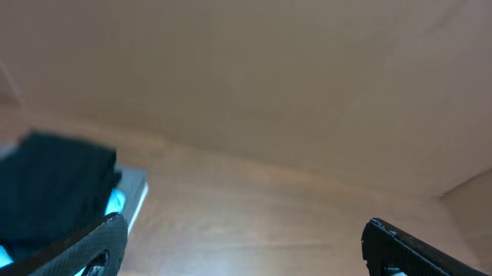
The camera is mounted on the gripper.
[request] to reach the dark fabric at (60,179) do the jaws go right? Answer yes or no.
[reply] No.
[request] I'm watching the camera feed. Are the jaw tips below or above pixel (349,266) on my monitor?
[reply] Above.
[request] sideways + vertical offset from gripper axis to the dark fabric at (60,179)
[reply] Left 12.4in and down 6.8in.
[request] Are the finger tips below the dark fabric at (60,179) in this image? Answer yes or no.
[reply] Yes.
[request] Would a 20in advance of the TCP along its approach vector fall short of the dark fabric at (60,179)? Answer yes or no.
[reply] No.
